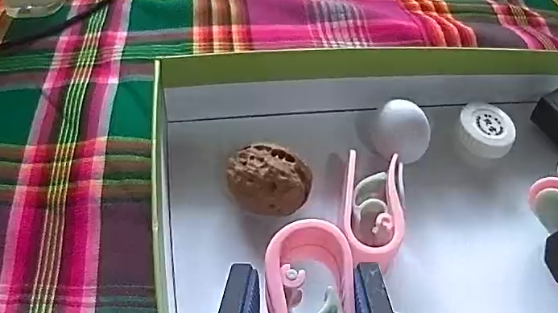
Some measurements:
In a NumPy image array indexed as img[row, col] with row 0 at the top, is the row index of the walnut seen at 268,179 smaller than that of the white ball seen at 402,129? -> No.
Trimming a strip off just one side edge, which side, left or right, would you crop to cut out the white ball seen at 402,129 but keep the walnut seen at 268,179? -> Right.
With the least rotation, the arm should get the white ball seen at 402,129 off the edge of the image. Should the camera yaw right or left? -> Left.
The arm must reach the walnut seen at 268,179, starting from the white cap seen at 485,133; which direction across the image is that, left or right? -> Left.
